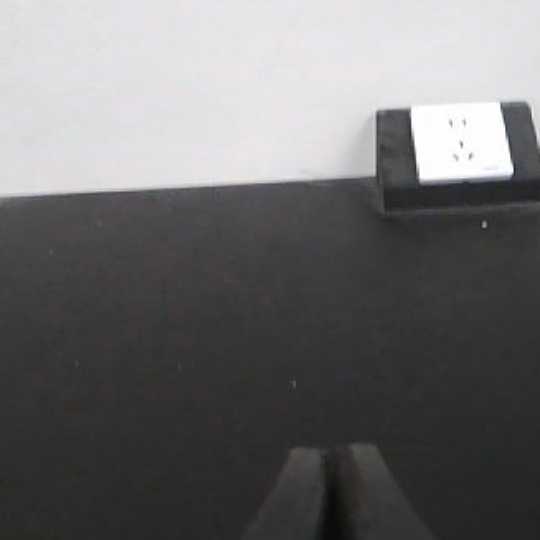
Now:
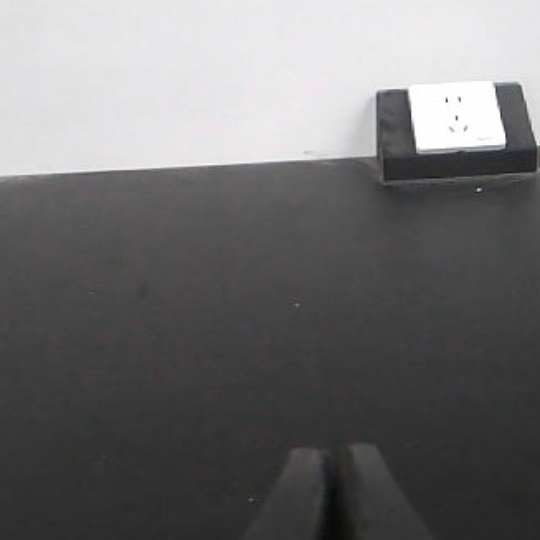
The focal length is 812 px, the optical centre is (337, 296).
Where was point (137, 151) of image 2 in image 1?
[125, 170]
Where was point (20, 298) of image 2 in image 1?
[0, 368]
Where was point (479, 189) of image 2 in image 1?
[485, 223]
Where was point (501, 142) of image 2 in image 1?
[507, 172]
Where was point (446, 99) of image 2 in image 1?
[450, 122]
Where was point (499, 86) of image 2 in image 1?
[506, 107]
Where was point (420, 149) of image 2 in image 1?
[422, 179]
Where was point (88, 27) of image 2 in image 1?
[69, 43]
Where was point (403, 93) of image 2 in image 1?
[405, 114]
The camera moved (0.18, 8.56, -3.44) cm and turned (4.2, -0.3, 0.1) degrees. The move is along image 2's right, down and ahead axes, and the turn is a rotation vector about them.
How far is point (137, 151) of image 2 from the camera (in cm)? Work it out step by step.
In image 1: (125, 170)
Lens distortion: small
Without the rotation = (125, 170) rotated by (-4.2, 0.3, -0.1) degrees = (131, 231)
Disparity in y = 231 − 151 = 80 px
Pixels from centre = 231 − 296 = -65 px
Depth = (focal length × move down − pixels from centre × move ahead) ÷ disparity = (812 × 8.56 − (-65) × (-3.44)) ÷ 80 = (6950.72 − 223.6) ÷ 80 = 6727.12 ÷ 80 = 84.1 cm
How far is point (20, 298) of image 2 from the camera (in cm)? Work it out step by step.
In image 1: (0, 368)
Lens distortion: small
Without the rotation = (0, 368) rotated by (-4.2, 0.3, -0.1) degrees = (2, 429)
Disparity in y = 429 − 298 = 131 px
Pixels from centre = 429 − 296 = 133 px
Depth = (focal length × move down − pixels from centre × move ahead) ÷ disparity = (812 × 8.56 − 133 × (-3.44)) ÷ 131 = (6950.72 − (-457.52)) ÷ 131 = 7408.24 ÷ 131 = 56.6 cm
